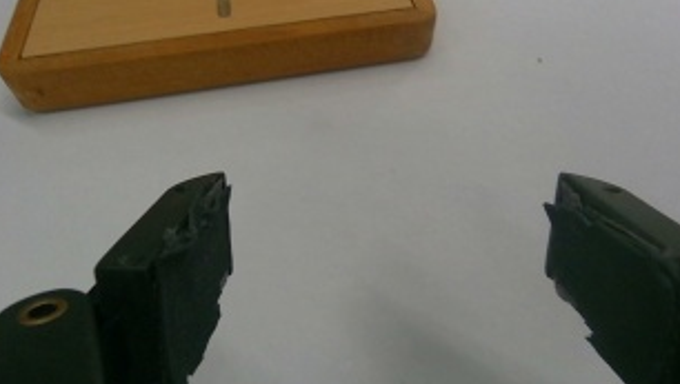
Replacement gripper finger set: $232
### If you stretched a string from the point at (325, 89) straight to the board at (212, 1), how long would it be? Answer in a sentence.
The actual distance between the point at (325, 89) and the board at (212, 1) is close to 61 mm.

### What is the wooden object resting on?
A white surface.

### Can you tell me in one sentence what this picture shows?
Two dark, worn gripper fingers reach over a white surface, with part of a wooden object with a raised rim visible at the top.

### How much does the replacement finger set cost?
The replacement gripper finger set costs $232.

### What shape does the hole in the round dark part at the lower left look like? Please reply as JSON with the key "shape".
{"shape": "oval"}

